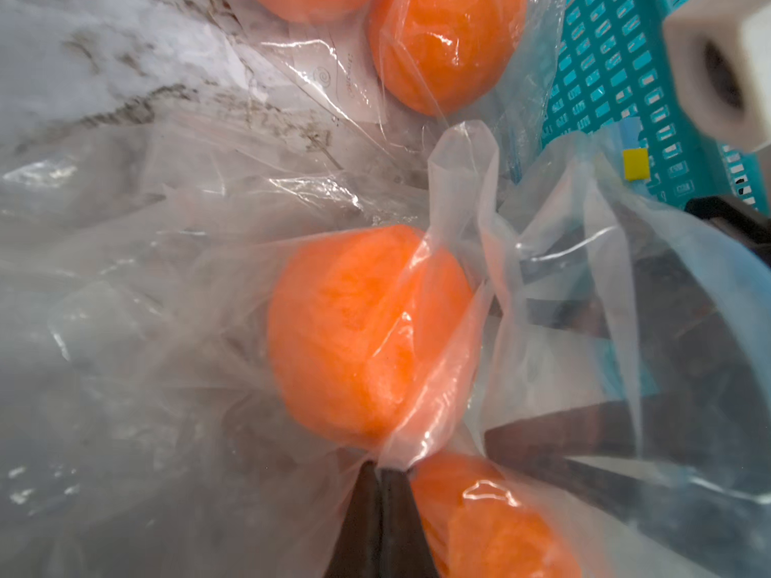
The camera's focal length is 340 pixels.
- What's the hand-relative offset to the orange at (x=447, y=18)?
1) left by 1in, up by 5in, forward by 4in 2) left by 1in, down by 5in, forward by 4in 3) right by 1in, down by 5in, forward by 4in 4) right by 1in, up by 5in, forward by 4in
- 4
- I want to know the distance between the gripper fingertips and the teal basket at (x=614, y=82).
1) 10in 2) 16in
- 1
